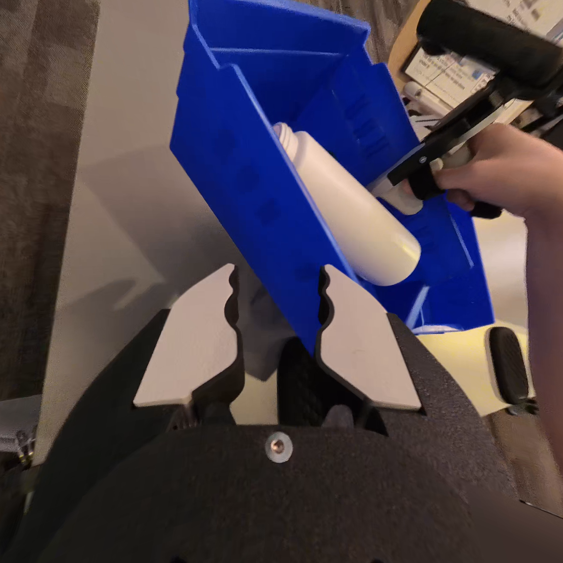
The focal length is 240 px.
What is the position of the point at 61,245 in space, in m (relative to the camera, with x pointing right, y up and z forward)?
(-0.774, 0.125, 0.831)

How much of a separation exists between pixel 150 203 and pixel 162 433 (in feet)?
1.012

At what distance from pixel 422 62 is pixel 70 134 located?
119.9cm

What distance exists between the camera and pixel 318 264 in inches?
5.86

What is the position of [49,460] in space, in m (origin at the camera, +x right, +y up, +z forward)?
(-0.049, -0.038, 0.050)

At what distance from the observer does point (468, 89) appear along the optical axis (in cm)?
41.2

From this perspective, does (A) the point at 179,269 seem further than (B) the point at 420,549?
Yes

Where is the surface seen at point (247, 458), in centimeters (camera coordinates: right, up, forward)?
(-0.7, -3.6, 4.7)

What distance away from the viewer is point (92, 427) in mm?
55

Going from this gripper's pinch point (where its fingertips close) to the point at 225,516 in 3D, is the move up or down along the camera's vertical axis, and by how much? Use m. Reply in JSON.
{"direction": "down", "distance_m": 0.048}

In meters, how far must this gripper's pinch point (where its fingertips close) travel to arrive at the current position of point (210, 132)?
0.099

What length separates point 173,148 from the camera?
0.610ft

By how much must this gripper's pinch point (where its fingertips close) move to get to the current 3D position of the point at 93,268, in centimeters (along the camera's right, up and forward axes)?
(-20.3, 0.6, 11.2)

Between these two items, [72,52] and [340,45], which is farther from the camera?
[72,52]

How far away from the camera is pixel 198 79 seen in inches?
5.38

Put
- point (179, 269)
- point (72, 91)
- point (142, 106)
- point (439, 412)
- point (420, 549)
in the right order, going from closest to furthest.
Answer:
point (420, 549) → point (439, 412) → point (179, 269) → point (142, 106) → point (72, 91)

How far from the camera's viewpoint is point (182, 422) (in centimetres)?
6.2

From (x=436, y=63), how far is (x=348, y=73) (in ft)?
0.808

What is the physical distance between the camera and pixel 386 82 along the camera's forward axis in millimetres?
235

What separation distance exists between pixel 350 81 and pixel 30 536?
0.350 meters

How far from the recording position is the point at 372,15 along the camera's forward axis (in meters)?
2.208

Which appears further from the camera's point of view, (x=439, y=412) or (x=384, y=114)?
(x=384, y=114)

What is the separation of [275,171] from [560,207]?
0.241 m

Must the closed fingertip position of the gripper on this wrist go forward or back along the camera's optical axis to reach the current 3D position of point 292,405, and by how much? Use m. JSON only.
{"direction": "forward", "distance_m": 0.169}

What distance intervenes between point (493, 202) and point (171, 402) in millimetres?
303

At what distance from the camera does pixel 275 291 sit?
191mm

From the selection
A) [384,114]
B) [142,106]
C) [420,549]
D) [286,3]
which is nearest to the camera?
[420,549]
